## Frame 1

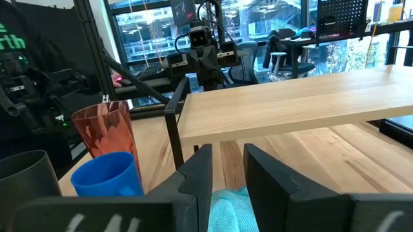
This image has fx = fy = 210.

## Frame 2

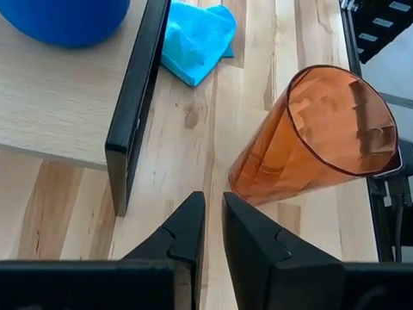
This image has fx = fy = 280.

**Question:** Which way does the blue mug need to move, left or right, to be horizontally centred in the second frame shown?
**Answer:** Right.

